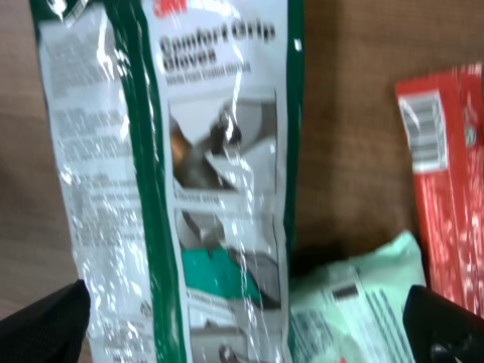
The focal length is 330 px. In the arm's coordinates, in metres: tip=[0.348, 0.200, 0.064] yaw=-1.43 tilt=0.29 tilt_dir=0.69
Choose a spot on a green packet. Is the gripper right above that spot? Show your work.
Green packet: at (349, 297)
Going straight down, the gripper lands at: (260, 253)
Offset right in the picture ≈ 0.038 m
Offset up in the picture ≈ -0.025 m
Picture right, in the arm's axes = (cos(yaw), sin(yaw)) = (cos(-1.43), sin(-1.43)) = (0.140, -0.990)
Picture up, in the arm's axes = (-sin(yaw), cos(yaw)) = (0.990, 0.140)
Move = offset right · picture right + offset up · picture up = 0.038 · (0.140, -0.990) + (-0.025) · (0.990, 0.140) = (-0.019, -0.041) m
Goal = tip + move = (0.348, 0.200) + (-0.019, -0.041) = (0.329, 0.159) m
Distance to move = √((-0.019)² + (-0.041)²) = 0.045 m
Lined up (within 0.02 m)? 0.045 ≥ 0.02, so no
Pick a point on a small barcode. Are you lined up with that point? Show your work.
Small barcode: at (421, 106)
Going straight down, the gripper lands at: (260, 253)
Offset right in the picture ≈ 0.064 m
Offset up in the picture ≈ 0.057 m
Picture right, in the arm's axes = (cos(yaw), sin(yaw)) = (cos(-1.43), sin(-1.43)) = (0.140, -0.990)
Picture up, in the arm's axes = (-sin(yaw), cos(yaw)) = (0.990, 0.140)
Move = offset right · picture right + offset up · picture up = 0.064 · (0.140, -0.990) + 0.057 · (0.990, 0.140) = (0.065, -0.055) m
Goal = tip + move = (0.348, 0.200) + (0.065, -0.055) = (0.413, 0.145) m
Distance to move = √(0.065² + (-0.055)²) = 0.085 m
Lined up (within 0.02 m)? 0.085 ≥ 0.02, so no
